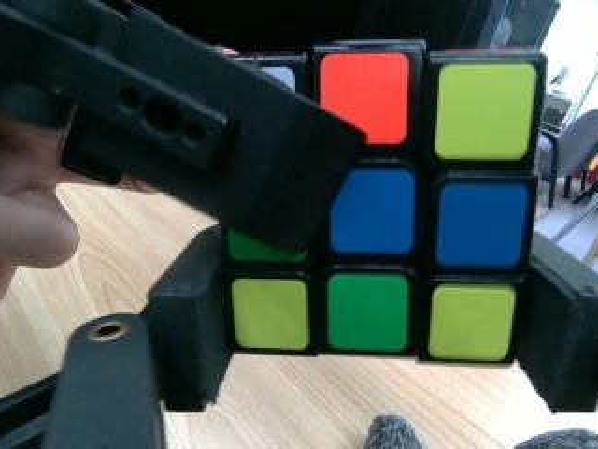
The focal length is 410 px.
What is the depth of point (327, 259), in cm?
7.6
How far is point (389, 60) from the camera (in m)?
0.065
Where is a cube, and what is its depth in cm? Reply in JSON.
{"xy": [404, 216], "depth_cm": 7.3}
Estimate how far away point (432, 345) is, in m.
0.079
